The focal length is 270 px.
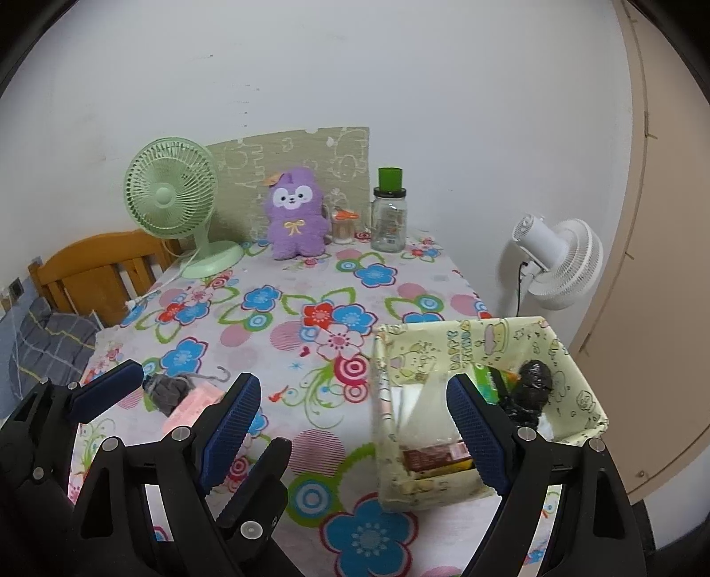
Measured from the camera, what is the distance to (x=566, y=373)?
20.0 centimetres

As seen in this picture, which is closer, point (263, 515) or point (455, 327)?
point (263, 515)

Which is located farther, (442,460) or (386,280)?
(386,280)

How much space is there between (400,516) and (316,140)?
2.351ft

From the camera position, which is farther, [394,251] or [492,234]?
[492,234]

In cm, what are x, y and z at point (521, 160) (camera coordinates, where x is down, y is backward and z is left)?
(-42.3, -61.0, -49.5)

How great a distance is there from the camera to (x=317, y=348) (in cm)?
37.1

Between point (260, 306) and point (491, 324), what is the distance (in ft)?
1.193

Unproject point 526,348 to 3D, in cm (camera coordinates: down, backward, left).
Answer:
(5.2, -27.1, -20.4)

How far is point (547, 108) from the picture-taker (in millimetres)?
499

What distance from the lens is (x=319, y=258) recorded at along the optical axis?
23.47 inches

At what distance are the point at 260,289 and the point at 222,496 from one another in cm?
37.4

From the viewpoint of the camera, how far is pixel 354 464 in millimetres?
236

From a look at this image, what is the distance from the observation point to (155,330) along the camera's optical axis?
400 mm

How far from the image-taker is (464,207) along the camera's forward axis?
69.6 centimetres

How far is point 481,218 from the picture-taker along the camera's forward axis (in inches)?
28.23

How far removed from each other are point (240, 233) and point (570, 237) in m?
0.928

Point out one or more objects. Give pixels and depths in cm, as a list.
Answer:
- brown packet [433, 457]: 18.2 cm
- grey cloth [169, 393]: 26.8 cm
